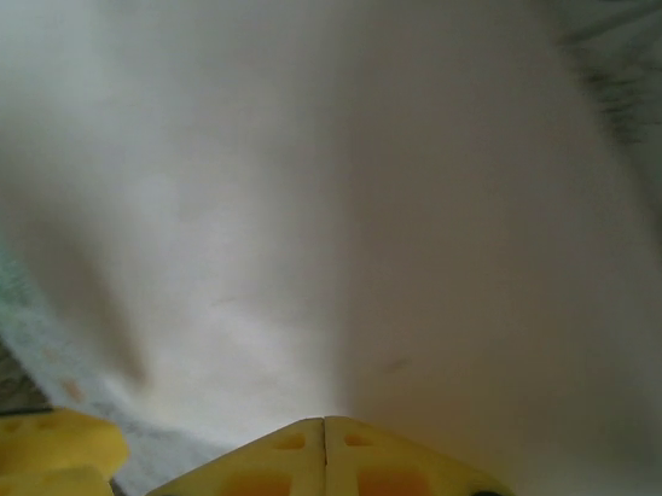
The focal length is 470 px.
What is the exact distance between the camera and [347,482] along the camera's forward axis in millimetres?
66

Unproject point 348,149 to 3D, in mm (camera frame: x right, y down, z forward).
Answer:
(3, -20, 96)

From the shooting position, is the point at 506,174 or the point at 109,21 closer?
the point at 506,174

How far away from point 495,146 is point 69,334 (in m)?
0.335

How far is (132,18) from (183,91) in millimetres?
21

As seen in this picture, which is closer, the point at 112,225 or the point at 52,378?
the point at 112,225

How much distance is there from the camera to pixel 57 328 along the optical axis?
0.341 m

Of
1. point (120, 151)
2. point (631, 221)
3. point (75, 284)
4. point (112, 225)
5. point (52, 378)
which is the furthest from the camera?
point (52, 378)

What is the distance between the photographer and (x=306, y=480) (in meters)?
0.067

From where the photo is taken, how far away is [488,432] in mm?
110

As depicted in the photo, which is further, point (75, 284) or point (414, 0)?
point (75, 284)

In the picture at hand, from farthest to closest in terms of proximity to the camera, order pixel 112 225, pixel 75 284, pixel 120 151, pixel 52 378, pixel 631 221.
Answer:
pixel 52 378, pixel 75 284, pixel 112 225, pixel 120 151, pixel 631 221

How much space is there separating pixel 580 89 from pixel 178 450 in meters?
0.325

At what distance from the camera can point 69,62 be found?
0.469ft

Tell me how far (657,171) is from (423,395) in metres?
0.073

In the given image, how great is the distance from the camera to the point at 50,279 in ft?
0.922

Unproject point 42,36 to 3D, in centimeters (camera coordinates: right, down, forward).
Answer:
(-9.0, -6.6, 14.5)

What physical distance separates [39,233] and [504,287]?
247 mm

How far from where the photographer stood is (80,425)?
17.1 centimetres

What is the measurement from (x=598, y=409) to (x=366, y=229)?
5.7cm

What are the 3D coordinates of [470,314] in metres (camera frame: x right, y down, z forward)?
(0.029, 0.014, 0.097)

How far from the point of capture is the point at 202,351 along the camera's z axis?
0.604ft

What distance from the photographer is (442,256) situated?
0.309 feet
